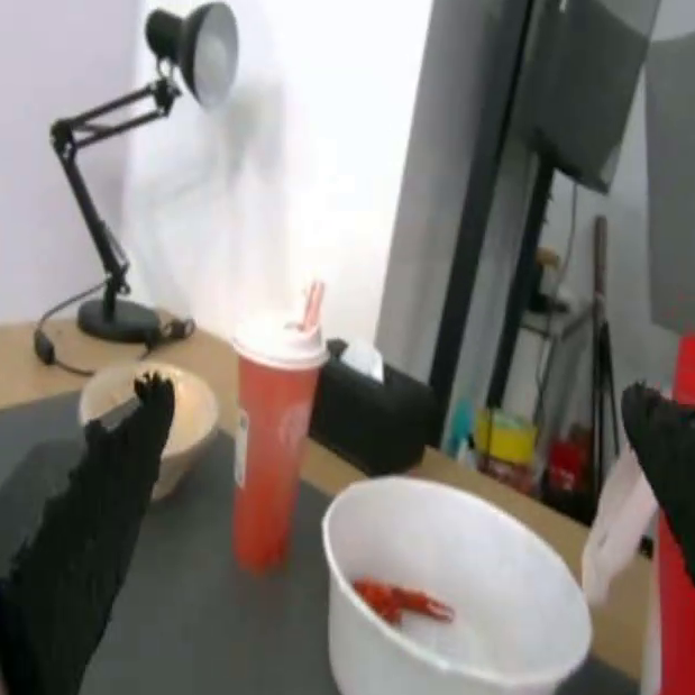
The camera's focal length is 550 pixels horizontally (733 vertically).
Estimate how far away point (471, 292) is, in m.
1.007
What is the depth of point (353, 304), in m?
1.002
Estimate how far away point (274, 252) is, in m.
1.076
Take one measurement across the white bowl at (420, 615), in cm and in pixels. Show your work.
Actual size ≈ 21.9 cm
Edge pixels: (329, 618), (587, 611)
Apparent size = √((587 − 329)² + (618 − 611)²) = 258 px
